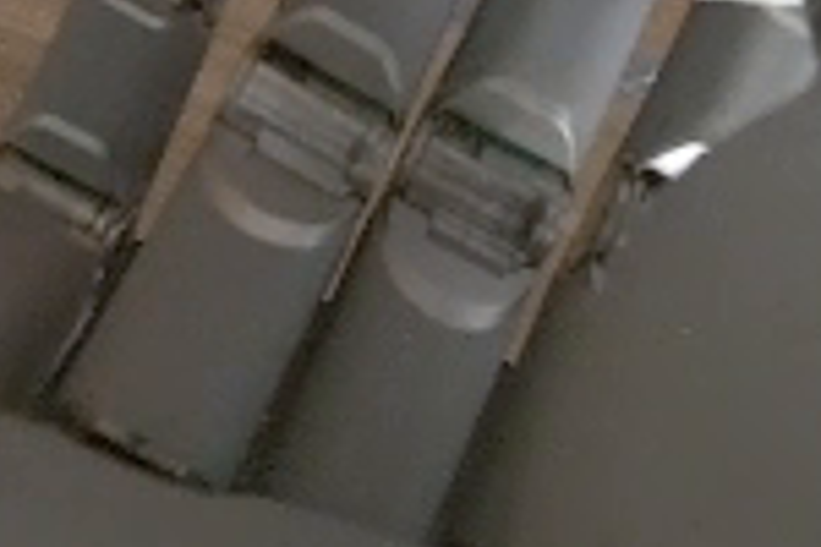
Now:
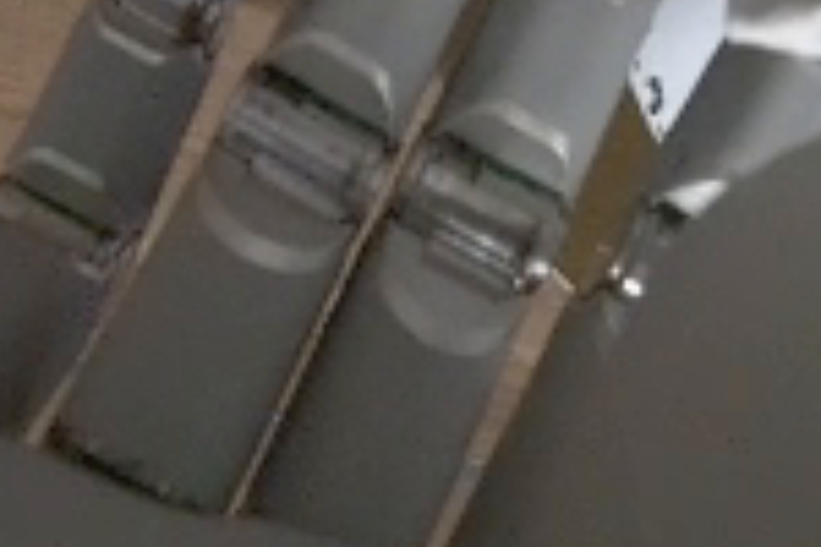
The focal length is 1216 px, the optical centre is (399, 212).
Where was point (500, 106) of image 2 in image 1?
moved
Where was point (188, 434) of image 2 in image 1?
moved
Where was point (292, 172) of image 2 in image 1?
moved
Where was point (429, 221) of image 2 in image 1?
moved
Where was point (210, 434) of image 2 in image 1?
moved
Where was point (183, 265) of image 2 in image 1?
moved
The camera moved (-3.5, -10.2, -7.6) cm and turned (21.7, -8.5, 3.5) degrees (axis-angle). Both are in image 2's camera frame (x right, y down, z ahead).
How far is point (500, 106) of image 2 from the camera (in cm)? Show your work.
In image 1: it moved, so can't triangulate
Depth by eye ≈ 10.5 cm
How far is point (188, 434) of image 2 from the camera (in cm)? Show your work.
In image 1: it moved, so can't triangulate
Depth by eye ≈ 9.6 cm
